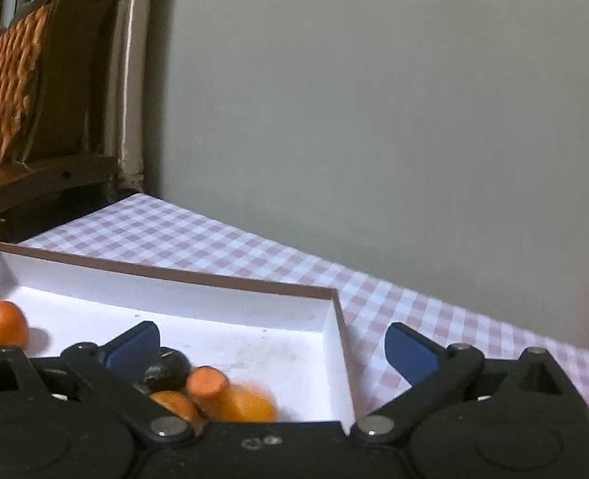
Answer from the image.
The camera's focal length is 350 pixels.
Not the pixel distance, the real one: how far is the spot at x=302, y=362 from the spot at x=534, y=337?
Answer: roughly 26.1 cm
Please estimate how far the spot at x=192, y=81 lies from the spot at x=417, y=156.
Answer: roughly 35.0 cm
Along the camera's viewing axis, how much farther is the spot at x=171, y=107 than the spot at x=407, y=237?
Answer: roughly 12.0 cm
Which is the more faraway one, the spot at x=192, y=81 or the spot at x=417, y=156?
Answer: the spot at x=192, y=81
